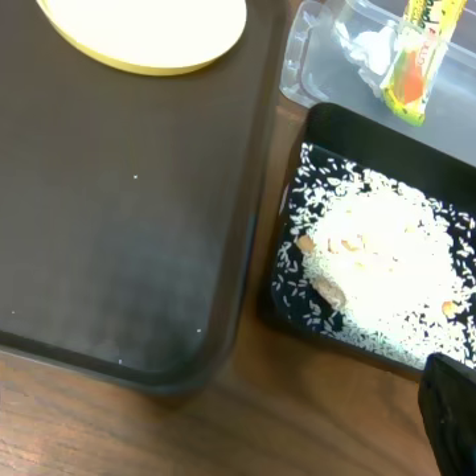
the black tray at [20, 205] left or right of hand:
left
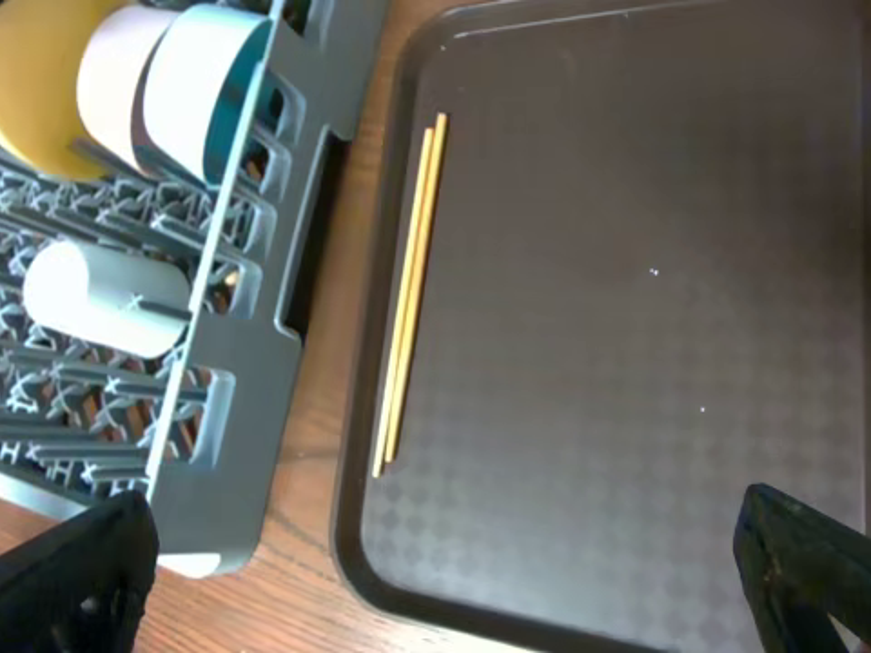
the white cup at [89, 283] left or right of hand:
left
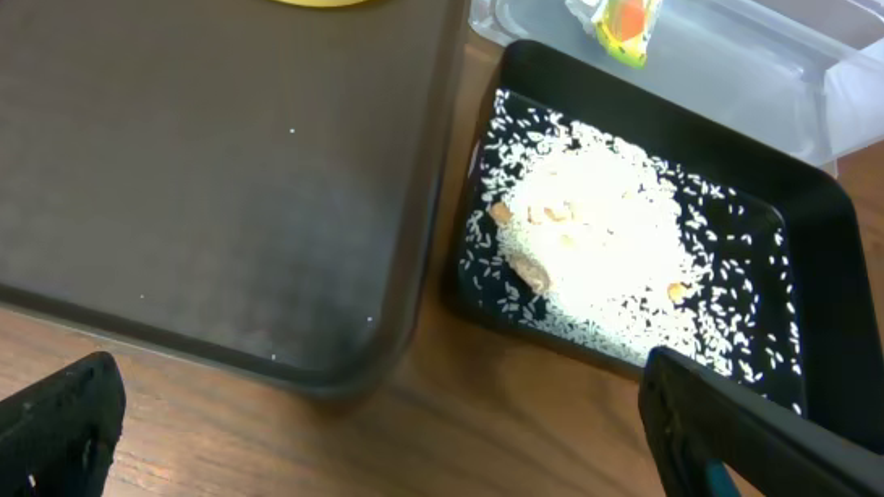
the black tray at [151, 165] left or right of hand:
left
